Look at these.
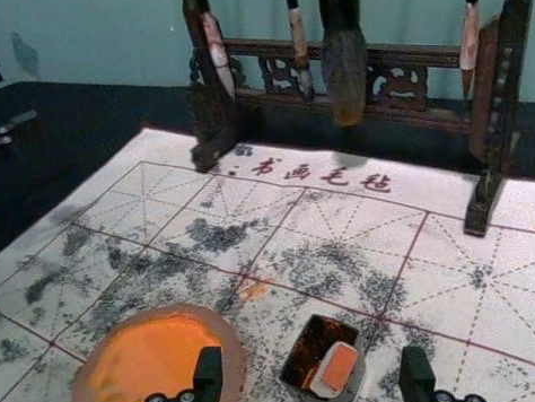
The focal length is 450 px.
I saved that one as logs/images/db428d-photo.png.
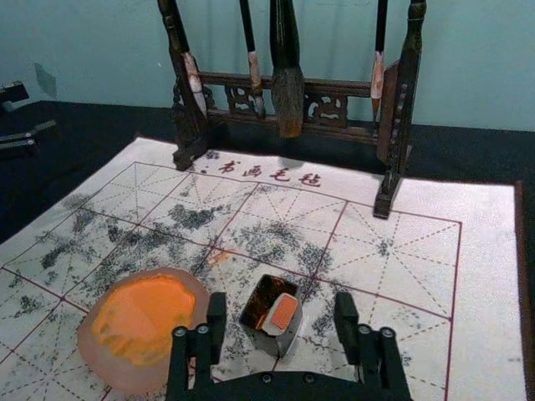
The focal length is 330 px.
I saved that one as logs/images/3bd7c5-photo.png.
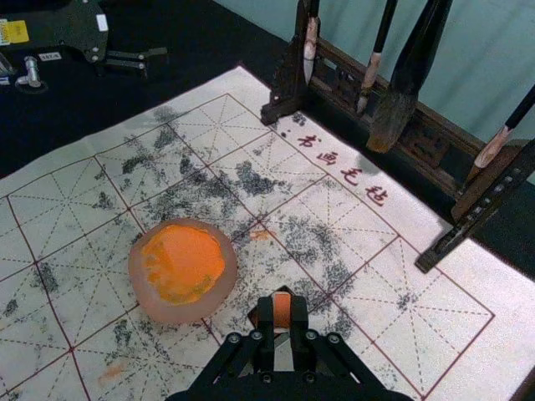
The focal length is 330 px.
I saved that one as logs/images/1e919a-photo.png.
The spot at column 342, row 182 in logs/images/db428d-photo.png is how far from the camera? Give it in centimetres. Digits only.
36.2
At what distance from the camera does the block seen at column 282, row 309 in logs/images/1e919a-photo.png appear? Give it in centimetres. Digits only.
15.3
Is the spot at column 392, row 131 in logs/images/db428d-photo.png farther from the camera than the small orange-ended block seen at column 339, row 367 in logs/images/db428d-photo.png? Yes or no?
Yes.
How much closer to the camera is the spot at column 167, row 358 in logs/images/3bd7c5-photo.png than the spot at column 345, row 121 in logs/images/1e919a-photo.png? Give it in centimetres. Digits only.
20.0
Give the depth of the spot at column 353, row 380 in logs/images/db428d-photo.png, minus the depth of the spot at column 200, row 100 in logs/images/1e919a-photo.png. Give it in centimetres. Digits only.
-24.1
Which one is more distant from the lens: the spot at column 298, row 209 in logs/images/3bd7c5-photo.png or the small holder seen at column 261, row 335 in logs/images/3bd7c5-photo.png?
spot at column 298, row 209 in logs/images/3bd7c5-photo.png
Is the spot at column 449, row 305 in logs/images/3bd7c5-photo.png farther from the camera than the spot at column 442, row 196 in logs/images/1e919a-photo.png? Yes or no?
No.
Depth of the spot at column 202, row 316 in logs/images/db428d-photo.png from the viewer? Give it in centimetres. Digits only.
27.4
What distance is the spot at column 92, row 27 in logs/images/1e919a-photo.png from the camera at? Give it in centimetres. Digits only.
31.8
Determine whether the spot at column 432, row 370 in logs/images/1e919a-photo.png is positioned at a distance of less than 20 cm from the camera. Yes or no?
No.
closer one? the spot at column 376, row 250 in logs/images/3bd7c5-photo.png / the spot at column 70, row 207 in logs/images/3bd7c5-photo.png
spot at column 376, row 250 in logs/images/3bd7c5-photo.png
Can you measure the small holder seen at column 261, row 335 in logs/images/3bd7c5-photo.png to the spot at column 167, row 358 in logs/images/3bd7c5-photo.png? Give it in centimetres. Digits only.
7.2
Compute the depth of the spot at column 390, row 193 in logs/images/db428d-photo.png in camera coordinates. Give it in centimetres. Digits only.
33.9
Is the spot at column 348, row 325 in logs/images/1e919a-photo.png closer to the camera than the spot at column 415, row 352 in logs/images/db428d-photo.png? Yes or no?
No.
